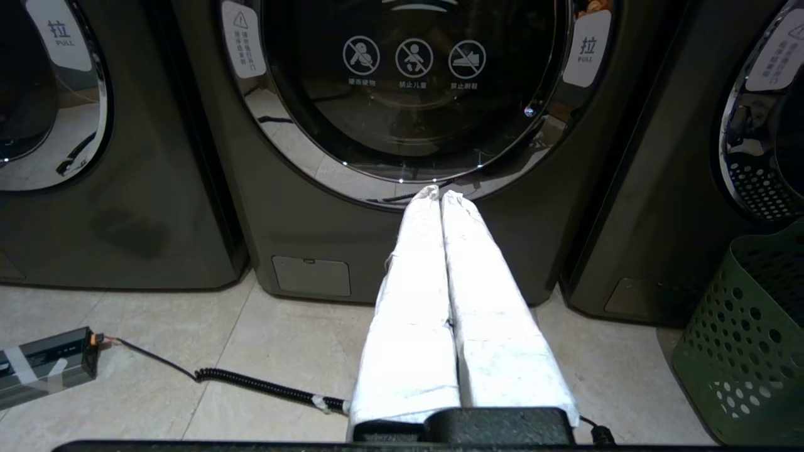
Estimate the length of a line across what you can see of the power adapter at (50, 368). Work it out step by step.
Actual size ≈ 11.0 cm
Opposite edges: (42, 339), (57, 392)
Apparent size = sqrt((57 - 42)^2 + (392 - 339)^2) = 55 px
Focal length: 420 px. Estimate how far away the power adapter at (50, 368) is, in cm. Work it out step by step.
Depth = focal length * actual size / apparent size = 420 * 11.0 / 55 = 84.0 cm
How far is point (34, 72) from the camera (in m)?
0.620
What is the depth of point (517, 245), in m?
0.813
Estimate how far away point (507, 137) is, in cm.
65.6
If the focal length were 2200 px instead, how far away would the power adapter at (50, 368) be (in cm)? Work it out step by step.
Depth = focal length * actual size / apparent size = 2200 * 11.0 / 55 = 440.0 cm
